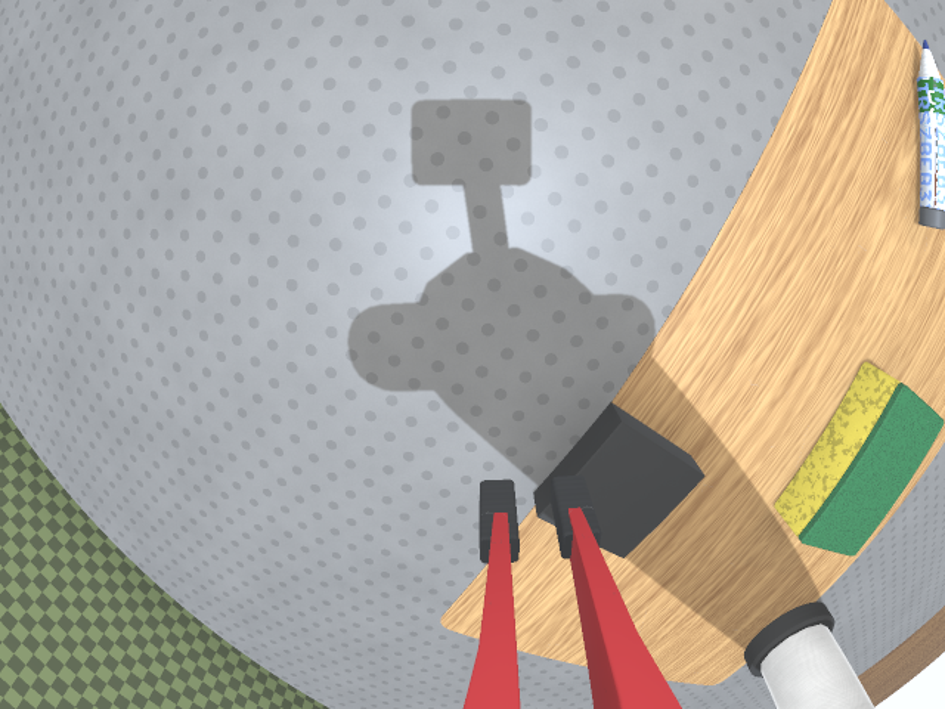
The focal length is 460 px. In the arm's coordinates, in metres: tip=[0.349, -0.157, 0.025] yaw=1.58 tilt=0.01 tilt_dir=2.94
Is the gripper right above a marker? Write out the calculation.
Marker: at (932, 142)
Where the gripper would land: (511, 361)
Gap right in the picture ~ 0.251 m
Gap up in the picture ~ 0.125 m
Picture right, in the arm's axes = (cos(yaw), sin(yaw)) = (cos(1.58), sin(1.58)) = (-0.009, 1.000)
Picture up, in the arm's axes = (-sin(yaw), cos(yaw)) = (-1.000, -0.009)
Move = gap right * picture right + gap up * picture up = 0.251 * (-0.009, 1.000) + 0.125 * (-1.000, -0.009) = (-0.127, 0.250) m
Goal = tip + move = (0.349, -0.157) + (-0.127, 0.250) = (0.222, 0.093) m
Length of the move = sqrt((-0.127)**2 + 0.250**2) = 0.280 m
Lined up (within 0.02 m)? 0.280 >= 0.02, so no
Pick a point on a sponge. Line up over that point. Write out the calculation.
Sponge: at (860, 463)
Where the gripper would land: (511, 361)
Gap right in the picture ~ 0.195 m
Gap up in the picture ~ -0.056 m
Picture right, in the arm's axes = (cos(yaw), sin(yaw)) = (cos(1.58), sin(1.58)) = (-0.009, 1.000)
Picture up, in the arm's axes = (-sin(yaw), cos(yaw)) = (-1.000, -0.009)
Move = gap right * picture right + gap up * picture up = 0.195 * (-0.009, 1.000) + (-0.056) * (-1.000, -0.009) = (0.054, 0.196) m
Goal = tip + move = (0.349, -0.157) + (0.054, 0.196) = (0.403, 0.039) m
Length of the move = sqrt(0.054**2 + 0.196**2) = 0.203 m
Already lined up (within 0.02 m)? 0.203 >= 0.02, so no
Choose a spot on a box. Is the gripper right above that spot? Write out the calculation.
Box: at (625, 479)
Where the gripper would land: (511, 361)
Gap right in the picture ~ 0.054 m
Gap up in the picture ~ -0.054 m
Picture right, in the arm's axes = (cos(yaw), sin(yaw)) = (cos(1.58), sin(1.58)) = (-0.009, 1.000)
Picture up, in the arm's axes = (-sin(yaw), cos(yaw)) = (-1.000, -0.009)
Move = gap right * picture right + gap up * picture up = 0.054 * (-0.009, 1.000) + (-0.054) * (-1.000, -0.009) = (0.054, 0.054) m
Goal = tip + move = (0.349, -0.157) + (0.054, 0.054) = (0.403, -0.103) m
Length of the move = sqrt(0.054**2 + 0.054**2) = 0.076 m
Lined up (within 0.02 m)? 0.076 >= 0.02, so no
